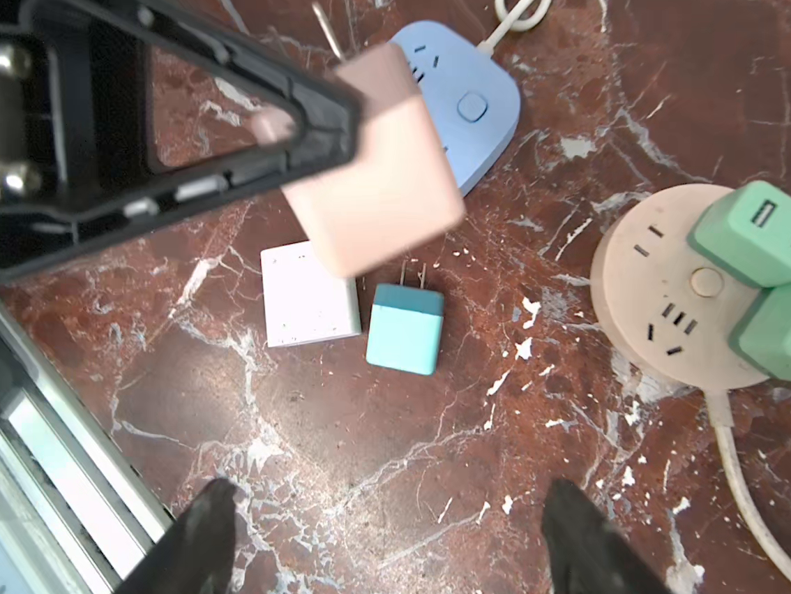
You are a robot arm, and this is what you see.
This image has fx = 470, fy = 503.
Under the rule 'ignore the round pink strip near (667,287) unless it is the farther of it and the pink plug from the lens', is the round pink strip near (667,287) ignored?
No.
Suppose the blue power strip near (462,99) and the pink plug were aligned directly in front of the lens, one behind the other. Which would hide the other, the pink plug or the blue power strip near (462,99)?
The pink plug.
